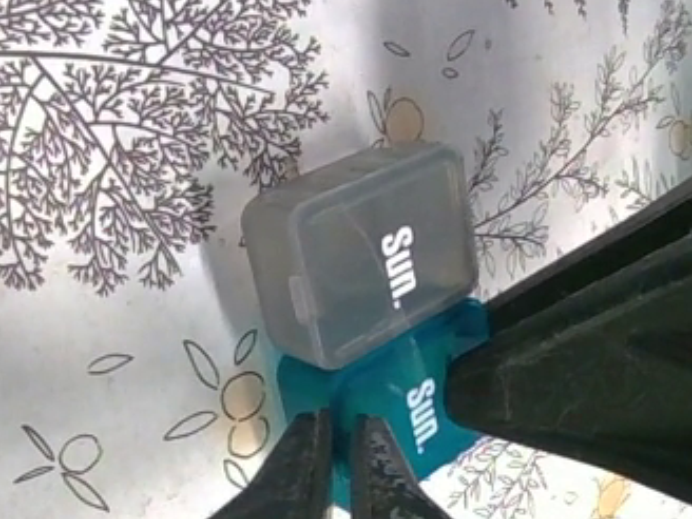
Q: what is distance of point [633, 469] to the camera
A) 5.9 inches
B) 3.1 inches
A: A) 5.9 inches
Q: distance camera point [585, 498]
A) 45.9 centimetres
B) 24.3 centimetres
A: B) 24.3 centimetres
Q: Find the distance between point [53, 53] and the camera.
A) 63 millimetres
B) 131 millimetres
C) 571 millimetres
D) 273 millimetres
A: B) 131 millimetres
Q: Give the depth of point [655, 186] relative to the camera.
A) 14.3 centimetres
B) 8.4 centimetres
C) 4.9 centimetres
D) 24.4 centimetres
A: D) 24.4 centimetres
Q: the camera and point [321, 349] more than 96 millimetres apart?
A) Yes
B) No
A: A) Yes
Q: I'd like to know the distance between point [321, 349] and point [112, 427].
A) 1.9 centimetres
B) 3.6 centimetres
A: B) 3.6 centimetres
